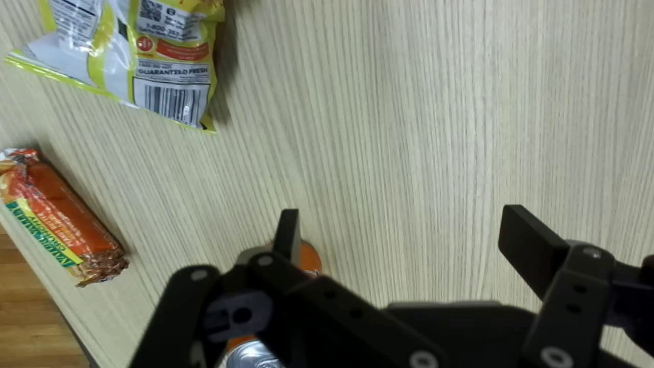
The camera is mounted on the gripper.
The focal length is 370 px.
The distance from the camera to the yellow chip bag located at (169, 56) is 0.211 m.
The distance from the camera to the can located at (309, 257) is 0.304 m.
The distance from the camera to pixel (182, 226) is 0.315 m.
